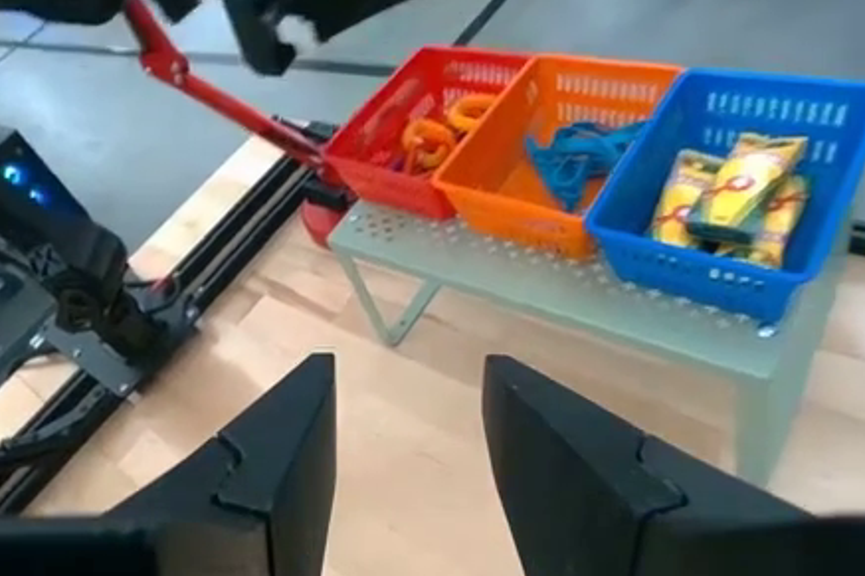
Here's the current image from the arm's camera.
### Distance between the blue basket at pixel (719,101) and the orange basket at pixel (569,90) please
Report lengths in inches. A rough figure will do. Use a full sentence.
Between the blue basket at pixel (719,101) and the orange basket at pixel (569,90), the distance is 4 in.

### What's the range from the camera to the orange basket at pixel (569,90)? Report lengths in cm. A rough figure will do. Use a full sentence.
The orange basket at pixel (569,90) lies at roughly 49 cm from the camera.

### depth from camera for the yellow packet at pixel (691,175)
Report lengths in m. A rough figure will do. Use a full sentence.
The range from the camera to the yellow packet at pixel (691,175) is 0.40 m.

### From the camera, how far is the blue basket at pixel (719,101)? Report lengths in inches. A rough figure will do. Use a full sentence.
The depth of the blue basket at pixel (719,101) is 16 in.

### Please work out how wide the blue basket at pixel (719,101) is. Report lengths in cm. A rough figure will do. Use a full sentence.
The breadth of the blue basket at pixel (719,101) is about 12 cm.

